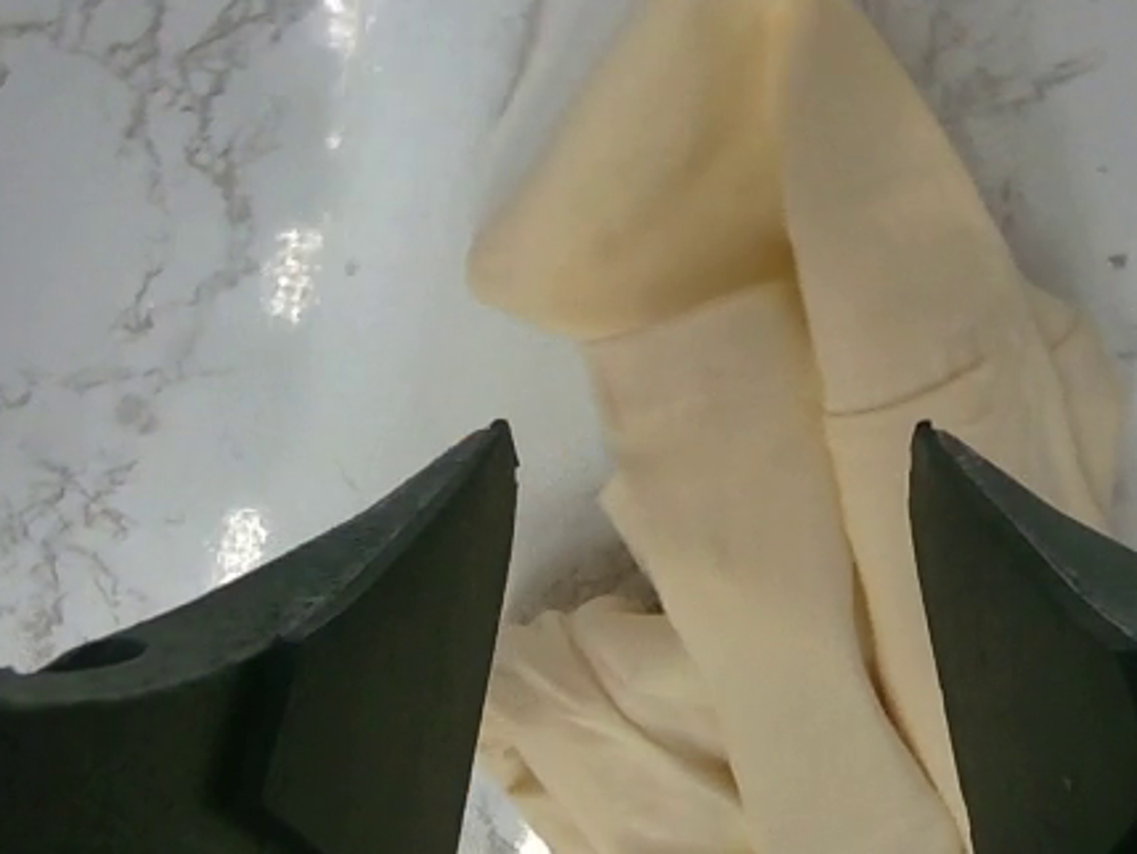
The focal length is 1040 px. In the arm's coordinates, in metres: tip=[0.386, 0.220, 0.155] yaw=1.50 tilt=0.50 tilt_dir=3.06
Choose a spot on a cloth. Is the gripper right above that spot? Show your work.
Cloth: at (754, 226)
Going straight down, the gripper lands at: (709, 226)
Offset right in the picture ≈ 0.011 m
Offset up in the picture ≈ 0.000 m
Picture right, in the arm's axes = (cos(yaw), sin(yaw)) = (cos(1.50), sin(1.50)) = (0.071, 0.997)
Picture up, in the arm's axes = (-sin(yaw), cos(yaw)) = (-0.997, 0.071)
Move = offset right · picture right + offset up · picture up = 0.011 · (0.071, 0.997) + 0.000 · (-0.997, 0.071) = (0.001, 0.011) m
Goal = tip + move = (0.386, 0.220) + (0.001, 0.011) = (0.387, 0.231) m
Distance to move = √(0.001² + 0.011²) = 0.011 m
Lined up (within 0.02 m)? 0.011 < 0.02, so yes
